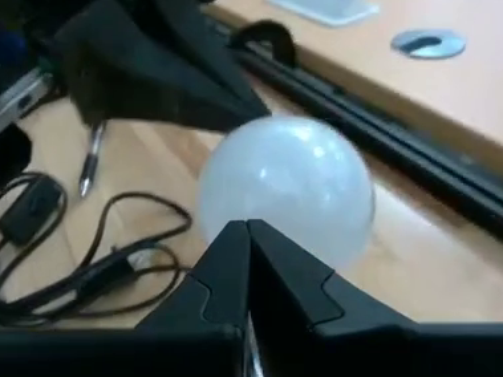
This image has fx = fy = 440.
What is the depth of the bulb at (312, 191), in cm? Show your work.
Real size ≈ 6.0 cm
Endpoints: (203, 169), (374, 204)
Size in pixels = sqrt((374 - 203)^2 + (204 - 169)^2) = 175 px
Depth = focal length * real size / size in pixels = 440 * 6.0 / 175 = 15.1 cm
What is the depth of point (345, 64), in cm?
46.8
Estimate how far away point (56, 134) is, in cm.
45.6
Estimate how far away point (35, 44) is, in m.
0.16
